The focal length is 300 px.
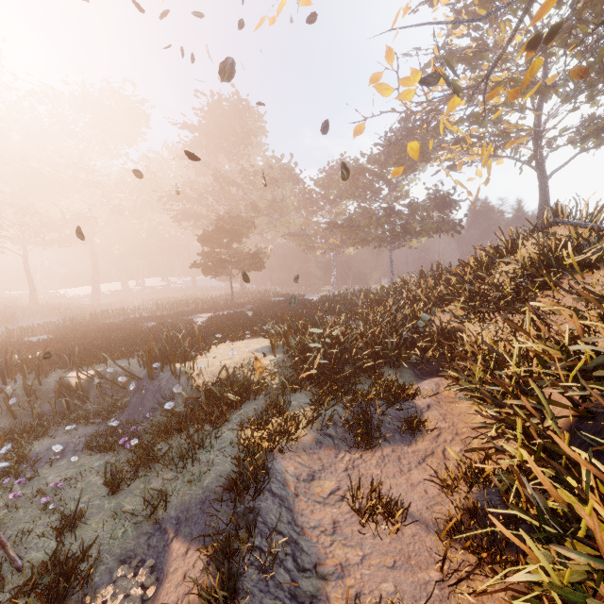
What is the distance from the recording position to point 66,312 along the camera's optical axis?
38.2 meters

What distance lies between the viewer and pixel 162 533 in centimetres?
491

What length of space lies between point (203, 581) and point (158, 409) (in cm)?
541

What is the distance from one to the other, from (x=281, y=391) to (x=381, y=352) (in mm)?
3959

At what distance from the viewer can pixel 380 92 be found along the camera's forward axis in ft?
36.0

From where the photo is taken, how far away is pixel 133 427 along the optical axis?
7.75 meters

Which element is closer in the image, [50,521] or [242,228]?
[50,521]

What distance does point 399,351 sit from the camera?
34.7 ft

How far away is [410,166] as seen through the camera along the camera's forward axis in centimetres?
3416

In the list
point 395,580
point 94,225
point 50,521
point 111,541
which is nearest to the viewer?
point 395,580

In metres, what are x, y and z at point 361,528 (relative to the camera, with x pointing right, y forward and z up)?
(0.96, 4.85, -3.63)

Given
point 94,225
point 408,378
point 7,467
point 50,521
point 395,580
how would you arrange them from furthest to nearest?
point 94,225
point 408,378
point 7,467
point 50,521
point 395,580

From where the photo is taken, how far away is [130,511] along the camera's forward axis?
5430mm

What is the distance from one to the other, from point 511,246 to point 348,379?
832 centimetres

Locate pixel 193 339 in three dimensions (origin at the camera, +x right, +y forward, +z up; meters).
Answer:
(-4.79, 13.38, -1.65)

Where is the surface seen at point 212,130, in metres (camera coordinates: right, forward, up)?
(-12.14, 41.09, 23.31)

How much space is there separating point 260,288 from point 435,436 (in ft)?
211

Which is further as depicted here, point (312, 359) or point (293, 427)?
point (312, 359)

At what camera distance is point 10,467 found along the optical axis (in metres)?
6.98

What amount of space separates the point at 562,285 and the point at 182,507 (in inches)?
419

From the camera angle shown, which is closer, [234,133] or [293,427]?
[293,427]

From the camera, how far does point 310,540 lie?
471 centimetres

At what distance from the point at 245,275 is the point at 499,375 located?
266 inches
